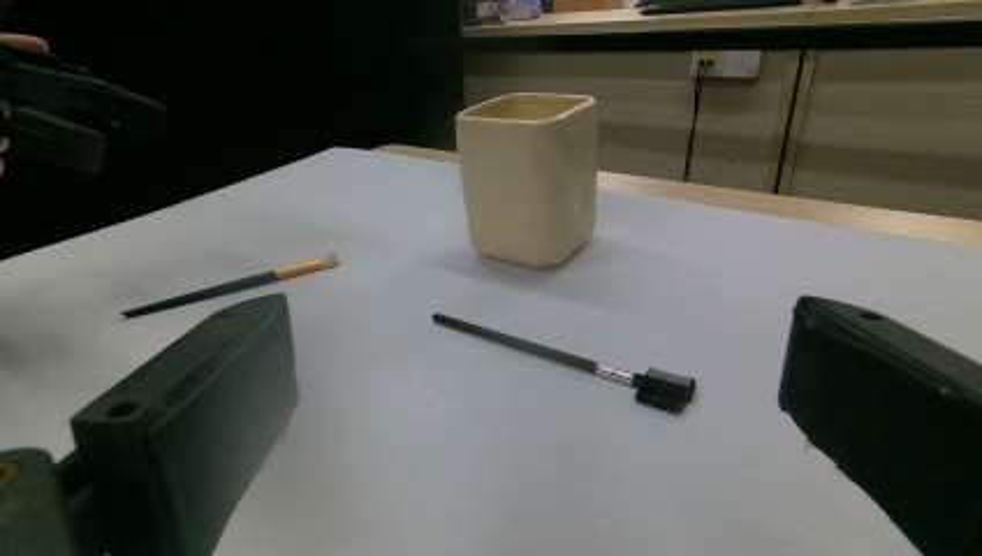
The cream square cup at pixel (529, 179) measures 9.8 cm across.
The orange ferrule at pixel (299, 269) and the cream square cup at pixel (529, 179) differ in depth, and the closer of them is the cream square cup.
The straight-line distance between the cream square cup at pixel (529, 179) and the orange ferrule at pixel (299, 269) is 19.9 cm.
